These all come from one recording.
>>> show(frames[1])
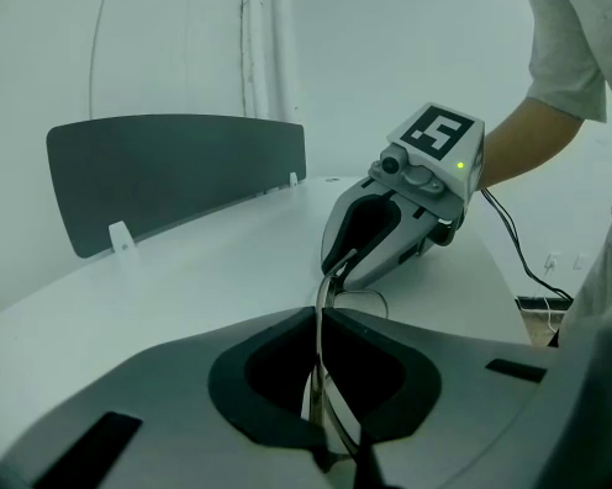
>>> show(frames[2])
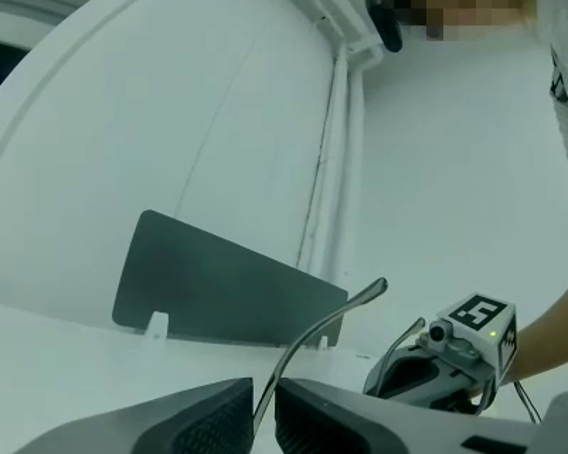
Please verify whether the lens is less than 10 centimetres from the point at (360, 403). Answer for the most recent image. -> Yes.
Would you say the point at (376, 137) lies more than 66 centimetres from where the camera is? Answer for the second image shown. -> Yes.
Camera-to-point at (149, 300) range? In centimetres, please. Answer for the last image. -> 36.5 centimetres.
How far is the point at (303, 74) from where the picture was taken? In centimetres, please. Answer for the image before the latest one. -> 68.8 centimetres.
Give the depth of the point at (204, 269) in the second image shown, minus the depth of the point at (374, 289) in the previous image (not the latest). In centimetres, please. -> 26.9 centimetres.
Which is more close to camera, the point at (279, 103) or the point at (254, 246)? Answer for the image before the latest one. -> The point at (254, 246).
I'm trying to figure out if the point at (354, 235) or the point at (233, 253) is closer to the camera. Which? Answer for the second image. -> The point at (233, 253).
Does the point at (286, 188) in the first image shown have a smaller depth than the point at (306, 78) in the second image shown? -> Yes.
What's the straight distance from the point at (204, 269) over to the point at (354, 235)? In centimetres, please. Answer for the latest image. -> 80.3 centimetres.
